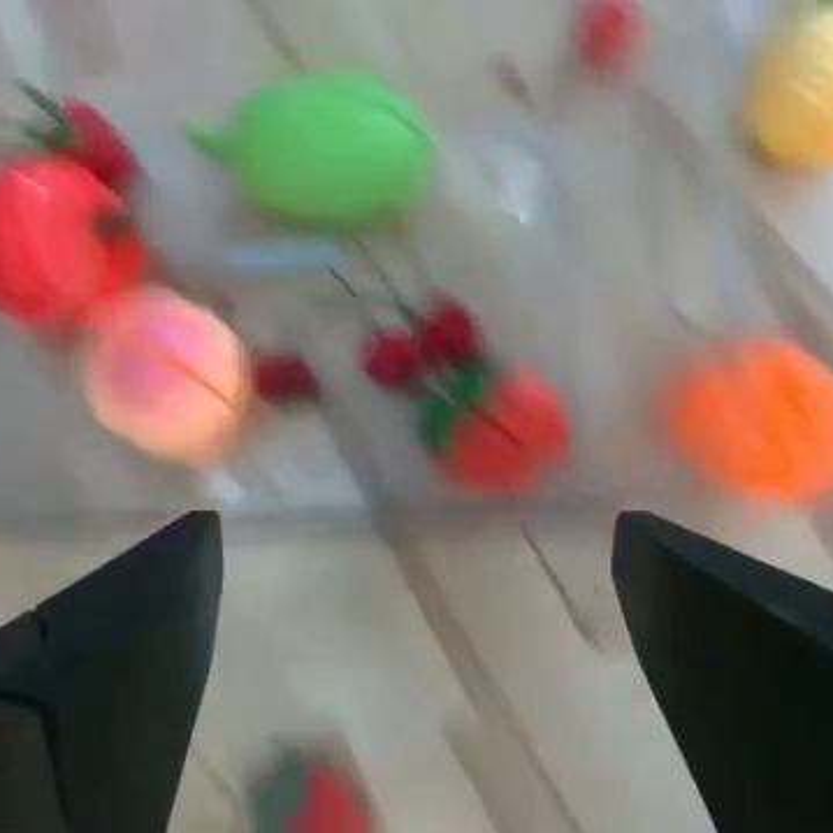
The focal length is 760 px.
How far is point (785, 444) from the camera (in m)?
0.23
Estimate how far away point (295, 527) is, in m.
0.27
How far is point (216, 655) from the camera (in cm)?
26.3
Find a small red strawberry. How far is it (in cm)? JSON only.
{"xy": [388, 349], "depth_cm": 25.5}
